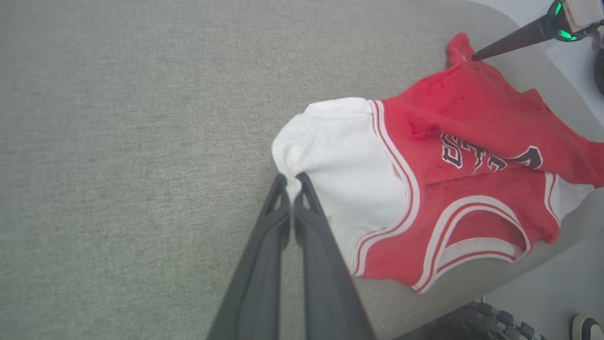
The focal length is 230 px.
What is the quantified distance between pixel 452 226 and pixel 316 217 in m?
0.210

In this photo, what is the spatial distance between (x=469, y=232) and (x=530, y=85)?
0.328m

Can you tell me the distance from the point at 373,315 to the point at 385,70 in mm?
266

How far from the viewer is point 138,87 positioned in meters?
0.200

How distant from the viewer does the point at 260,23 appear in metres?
0.270

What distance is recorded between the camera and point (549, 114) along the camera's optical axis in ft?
1.034

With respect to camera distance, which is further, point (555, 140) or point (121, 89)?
point (555, 140)

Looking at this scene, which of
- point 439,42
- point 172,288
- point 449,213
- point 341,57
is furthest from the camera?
point 439,42

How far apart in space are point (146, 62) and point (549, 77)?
65.5cm

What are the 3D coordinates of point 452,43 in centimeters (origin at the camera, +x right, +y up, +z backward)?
(22.8, 18.0, -34.0)

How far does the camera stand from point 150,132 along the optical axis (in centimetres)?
18.6

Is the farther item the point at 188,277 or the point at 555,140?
the point at 555,140

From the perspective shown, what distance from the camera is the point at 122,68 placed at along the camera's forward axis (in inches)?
8.03

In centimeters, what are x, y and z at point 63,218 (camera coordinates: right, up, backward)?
(-16.4, -3.9, -15.2)

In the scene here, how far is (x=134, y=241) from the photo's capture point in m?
0.159

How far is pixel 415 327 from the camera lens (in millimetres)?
212

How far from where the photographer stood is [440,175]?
0.762ft

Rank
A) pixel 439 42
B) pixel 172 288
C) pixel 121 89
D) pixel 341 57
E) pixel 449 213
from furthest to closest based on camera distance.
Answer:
pixel 439 42
pixel 341 57
pixel 449 213
pixel 121 89
pixel 172 288

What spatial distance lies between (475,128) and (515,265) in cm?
17.1

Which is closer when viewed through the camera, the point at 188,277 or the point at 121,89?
the point at 188,277

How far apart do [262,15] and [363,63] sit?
0.136 meters

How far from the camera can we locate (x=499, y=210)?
246 mm

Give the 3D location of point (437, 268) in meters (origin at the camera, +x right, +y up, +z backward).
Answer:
(0.129, -0.100, -0.214)
